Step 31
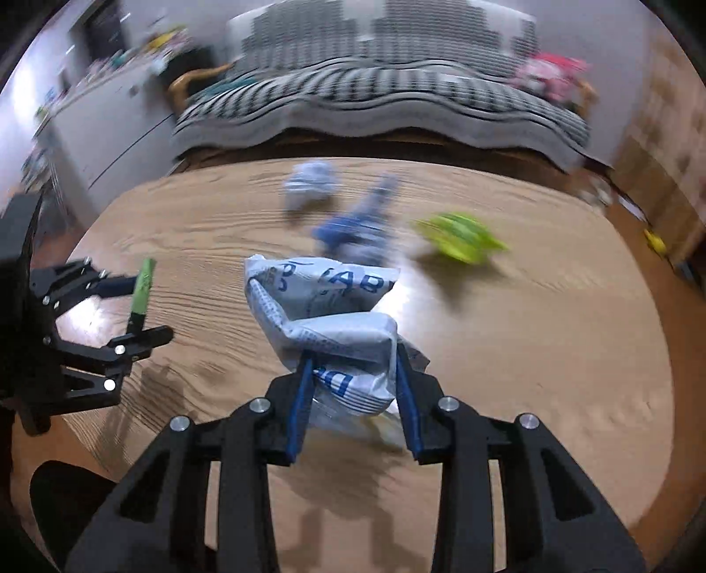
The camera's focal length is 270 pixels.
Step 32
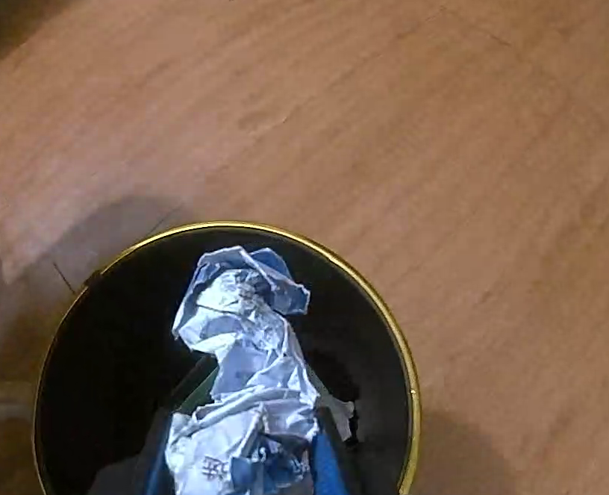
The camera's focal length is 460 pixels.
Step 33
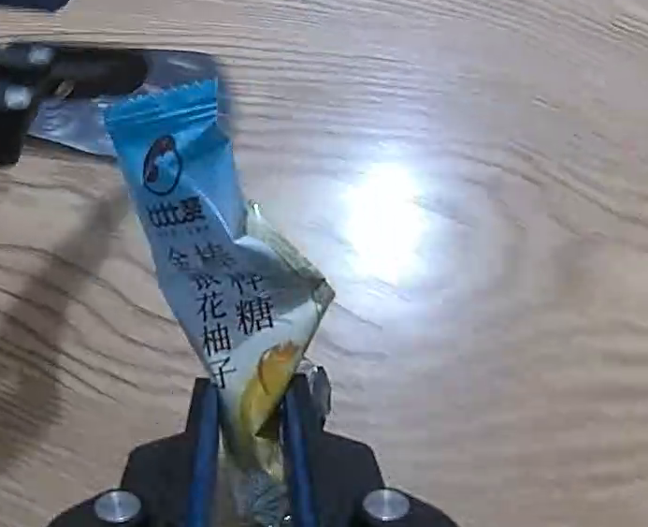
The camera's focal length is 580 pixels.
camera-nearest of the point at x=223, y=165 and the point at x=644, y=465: The point at x=223, y=165
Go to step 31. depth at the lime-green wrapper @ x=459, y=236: 9 in
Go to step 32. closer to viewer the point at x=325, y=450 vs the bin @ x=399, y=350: The point at x=325, y=450
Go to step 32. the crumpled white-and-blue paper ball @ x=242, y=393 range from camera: 4 in
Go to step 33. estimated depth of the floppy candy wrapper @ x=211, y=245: 5 in
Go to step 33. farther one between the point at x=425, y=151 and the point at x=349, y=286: The point at x=425, y=151
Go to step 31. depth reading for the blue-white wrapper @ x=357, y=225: 11 in
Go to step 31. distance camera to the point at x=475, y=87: 25 in
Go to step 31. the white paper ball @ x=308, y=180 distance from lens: 13 in
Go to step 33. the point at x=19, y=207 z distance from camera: 8 in
